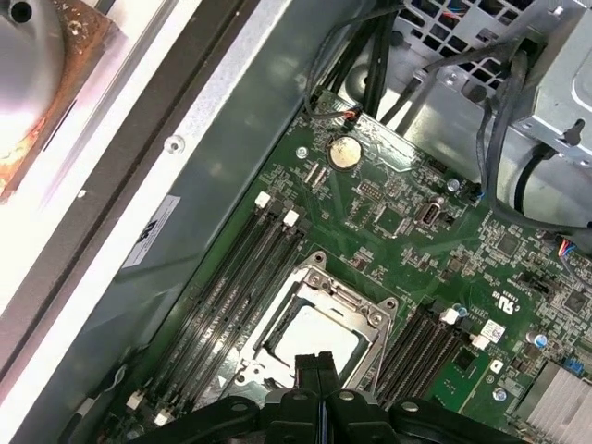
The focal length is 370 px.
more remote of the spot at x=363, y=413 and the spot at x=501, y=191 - The spot at x=501, y=191
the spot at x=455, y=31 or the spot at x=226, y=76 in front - The spot at x=226, y=76
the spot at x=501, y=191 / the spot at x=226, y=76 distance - 228 mm
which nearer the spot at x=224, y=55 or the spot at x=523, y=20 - The spot at x=224, y=55
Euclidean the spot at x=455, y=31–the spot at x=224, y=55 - 186 mm
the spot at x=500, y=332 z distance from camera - 238 mm
